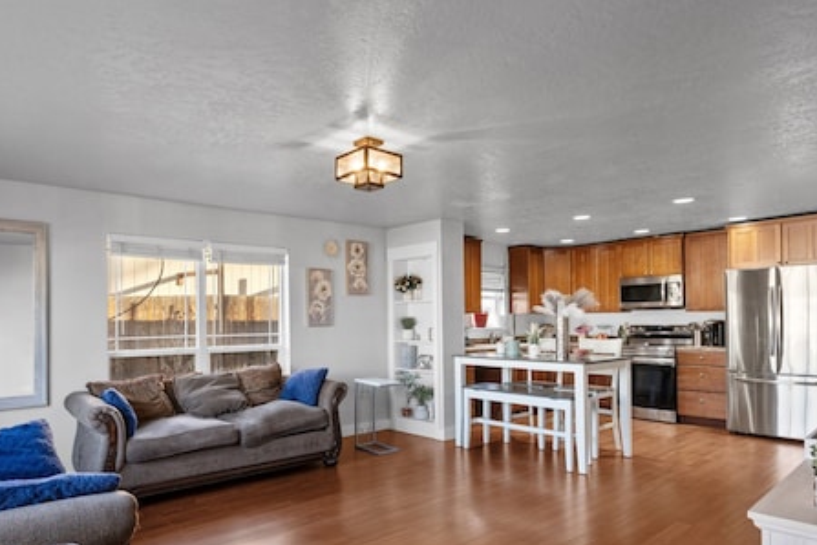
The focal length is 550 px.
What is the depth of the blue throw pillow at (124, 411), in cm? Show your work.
Edge pixels: (106, 387), (136, 431)
Real size ~ 39.0 cm
Size in the image = sqrt((136 - 106)**2 + (431 - 387)**2) = 53 px
Depth = focal length * real size / size in the image = 550 * 39.0 / 53 = 404.7 cm
